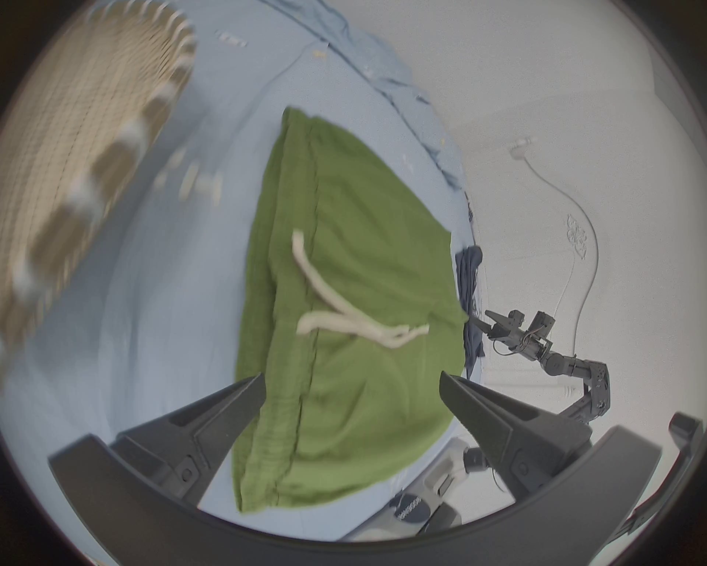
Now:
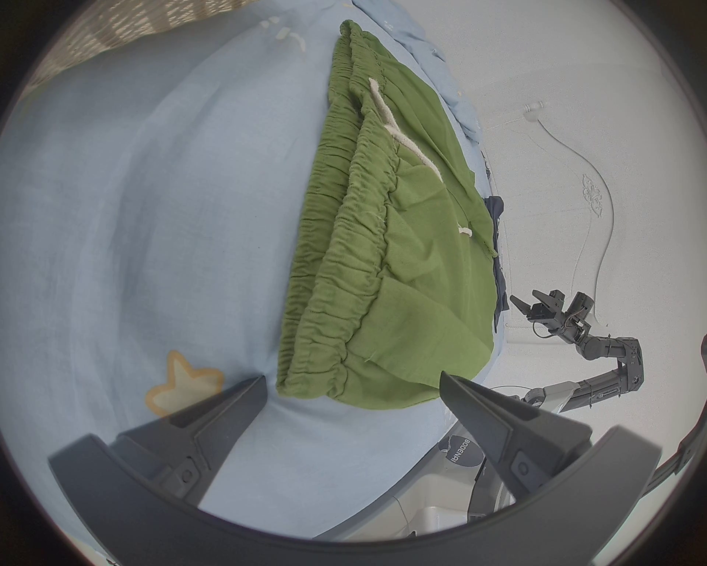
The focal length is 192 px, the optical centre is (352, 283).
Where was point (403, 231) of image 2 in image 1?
[311, 423]
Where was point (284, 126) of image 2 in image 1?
[204, 340]
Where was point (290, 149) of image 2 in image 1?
[213, 362]
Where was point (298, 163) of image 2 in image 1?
[222, 373]
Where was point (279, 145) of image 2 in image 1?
[202, 364]
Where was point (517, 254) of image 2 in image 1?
[497, 299]
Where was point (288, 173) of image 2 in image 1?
[215, 386]
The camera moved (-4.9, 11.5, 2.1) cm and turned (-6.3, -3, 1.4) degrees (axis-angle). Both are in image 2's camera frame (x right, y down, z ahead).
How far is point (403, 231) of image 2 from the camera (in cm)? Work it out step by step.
Same point in image 1: (311, 423)
Lens distortion: too large to triangulate
Depth ≈ 10.5 cm
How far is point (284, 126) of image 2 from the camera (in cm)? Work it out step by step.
Same point in image 1: (204, 340)
Lens distortion: too large to triangulate
Depth ≈ 8.7 cm
